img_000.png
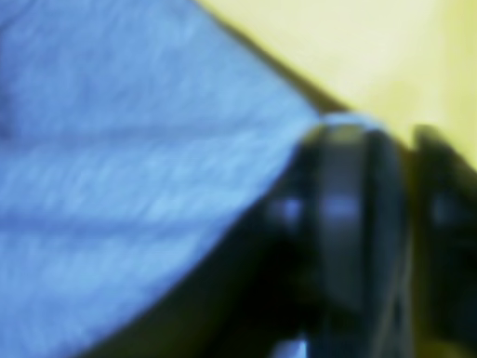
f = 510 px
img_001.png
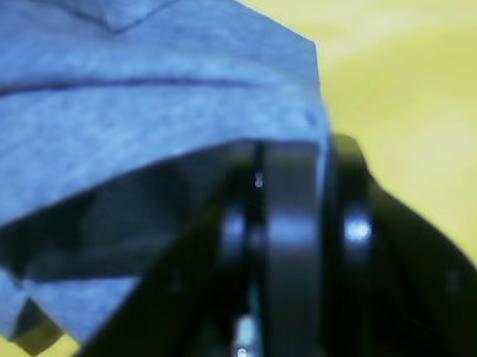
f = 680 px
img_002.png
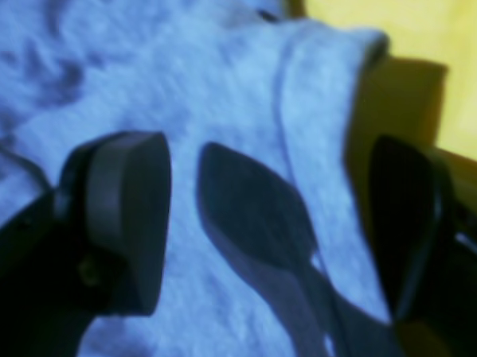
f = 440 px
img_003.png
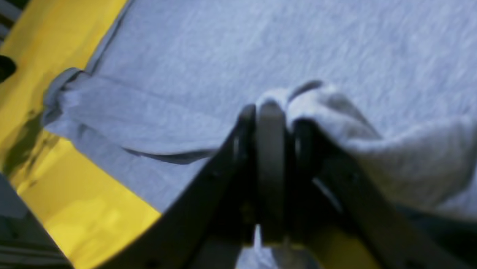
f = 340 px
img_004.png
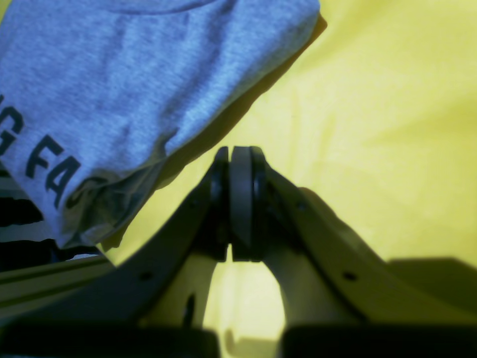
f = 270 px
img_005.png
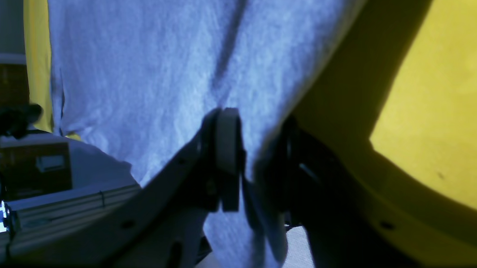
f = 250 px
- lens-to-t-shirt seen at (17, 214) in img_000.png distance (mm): 211
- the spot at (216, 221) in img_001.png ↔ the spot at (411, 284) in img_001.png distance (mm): 30
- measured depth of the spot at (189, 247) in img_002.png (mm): 164
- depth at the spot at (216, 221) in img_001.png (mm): 97
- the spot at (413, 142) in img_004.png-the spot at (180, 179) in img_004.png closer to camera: spot at (413, 142) in img_004.png
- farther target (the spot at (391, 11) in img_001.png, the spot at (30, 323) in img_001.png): spot at (391, 11) in img_001.png
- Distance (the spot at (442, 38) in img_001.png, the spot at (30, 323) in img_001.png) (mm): 198
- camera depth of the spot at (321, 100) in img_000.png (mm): 205
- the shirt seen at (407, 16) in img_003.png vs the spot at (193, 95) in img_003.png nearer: shirt seen at (407, 16) in img_003.png
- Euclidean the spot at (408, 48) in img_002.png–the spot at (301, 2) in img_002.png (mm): 44
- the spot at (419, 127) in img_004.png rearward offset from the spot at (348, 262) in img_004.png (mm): 88
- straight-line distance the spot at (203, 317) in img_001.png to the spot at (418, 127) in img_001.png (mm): 212
